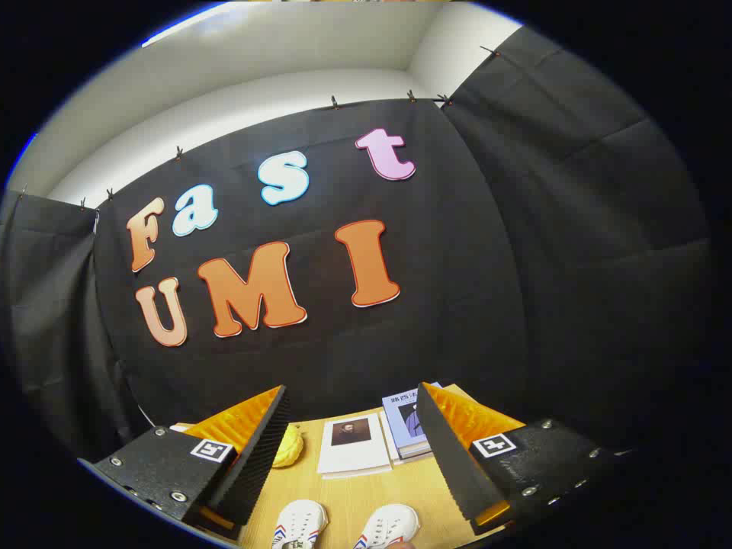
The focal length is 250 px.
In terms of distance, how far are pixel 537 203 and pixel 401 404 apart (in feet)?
2.764

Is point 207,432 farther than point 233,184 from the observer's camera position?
No

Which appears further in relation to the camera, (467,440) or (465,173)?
(465,173)

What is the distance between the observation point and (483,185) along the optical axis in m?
0.830

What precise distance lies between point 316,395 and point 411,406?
38.9 centimetres

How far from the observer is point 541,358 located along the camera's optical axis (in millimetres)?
659

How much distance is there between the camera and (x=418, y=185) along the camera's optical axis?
844 mm

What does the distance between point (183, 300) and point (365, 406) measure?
2.642 ft

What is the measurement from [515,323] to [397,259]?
49.6cm

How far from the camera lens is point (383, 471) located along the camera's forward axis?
0.337 m

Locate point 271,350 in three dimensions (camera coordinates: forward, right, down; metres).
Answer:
(0.757, -0.316, 0.290)

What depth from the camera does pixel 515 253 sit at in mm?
776

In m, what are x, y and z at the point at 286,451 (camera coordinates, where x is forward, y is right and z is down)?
(0.405, -0.174, 0.455)

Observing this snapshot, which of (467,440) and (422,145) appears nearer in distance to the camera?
(467,440)

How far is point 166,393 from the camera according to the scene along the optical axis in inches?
28.03

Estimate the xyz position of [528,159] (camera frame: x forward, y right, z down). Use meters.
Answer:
(0.701, 0.617, -0.503)

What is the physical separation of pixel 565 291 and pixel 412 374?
0.609m

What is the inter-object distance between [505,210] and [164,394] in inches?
65.62

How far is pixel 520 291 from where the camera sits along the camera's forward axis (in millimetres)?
763

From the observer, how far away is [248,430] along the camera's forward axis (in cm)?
8.1

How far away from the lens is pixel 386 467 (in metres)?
0.347
